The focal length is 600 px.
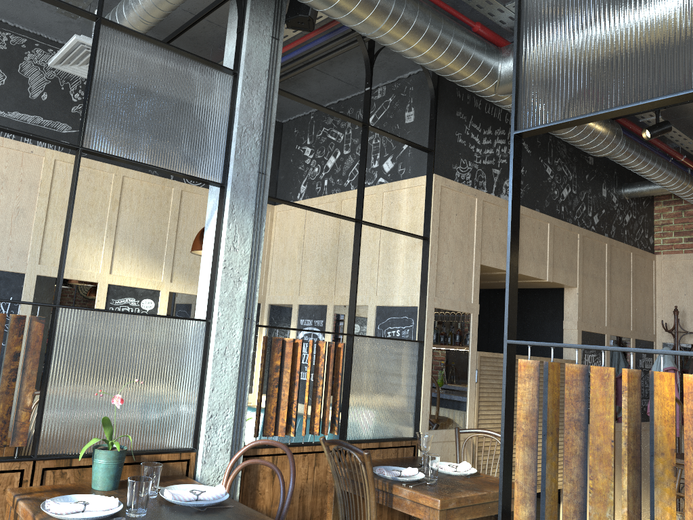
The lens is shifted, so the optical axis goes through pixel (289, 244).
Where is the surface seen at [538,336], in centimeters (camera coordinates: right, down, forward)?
(263, 97, 630)

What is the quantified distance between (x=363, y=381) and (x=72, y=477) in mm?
1696

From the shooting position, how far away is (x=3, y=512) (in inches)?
88.3

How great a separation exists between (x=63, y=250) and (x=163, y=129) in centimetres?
74

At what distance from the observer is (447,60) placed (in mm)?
3200

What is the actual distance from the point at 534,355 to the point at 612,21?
5.18 metres

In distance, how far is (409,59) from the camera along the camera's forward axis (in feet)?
13.4

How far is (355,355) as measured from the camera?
3.45 metres

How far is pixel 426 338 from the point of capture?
378 cm

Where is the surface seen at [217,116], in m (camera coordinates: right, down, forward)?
(-0.36, -0.64, 2.98)

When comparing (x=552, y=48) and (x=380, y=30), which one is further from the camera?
(x=380, y=30)

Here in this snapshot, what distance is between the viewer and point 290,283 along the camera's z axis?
16.3 ft

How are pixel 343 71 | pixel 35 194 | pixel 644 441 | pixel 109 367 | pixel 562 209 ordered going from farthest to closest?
pixel 644 441 > pixel 562 209 > pixel 343 71 > pixel 35 194 > pixel 109 367

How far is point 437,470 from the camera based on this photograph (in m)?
3.04

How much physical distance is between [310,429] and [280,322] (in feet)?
5.97

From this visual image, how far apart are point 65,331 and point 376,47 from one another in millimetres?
2698

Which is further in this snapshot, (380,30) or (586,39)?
(380,30)

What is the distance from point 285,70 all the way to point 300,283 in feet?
5.59

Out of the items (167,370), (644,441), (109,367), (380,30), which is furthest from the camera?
(644,441)

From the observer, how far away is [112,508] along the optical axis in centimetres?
208

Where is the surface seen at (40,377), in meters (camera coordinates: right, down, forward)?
(-1.68, 0.90, 4.02)

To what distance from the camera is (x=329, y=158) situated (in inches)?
192

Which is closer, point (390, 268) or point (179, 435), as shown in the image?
point (179, 435)
